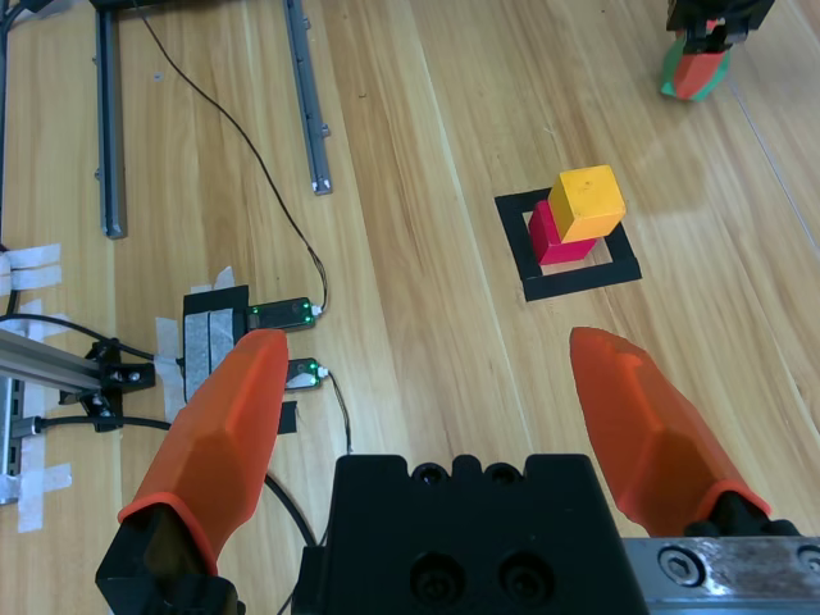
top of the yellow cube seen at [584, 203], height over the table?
3.3 inches
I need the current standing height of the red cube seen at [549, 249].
1.7 inches
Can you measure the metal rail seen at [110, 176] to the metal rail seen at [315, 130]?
7.5 inches
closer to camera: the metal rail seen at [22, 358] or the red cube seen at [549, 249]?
The metal rail
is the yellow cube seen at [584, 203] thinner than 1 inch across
No
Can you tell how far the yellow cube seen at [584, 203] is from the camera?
14.0 inches
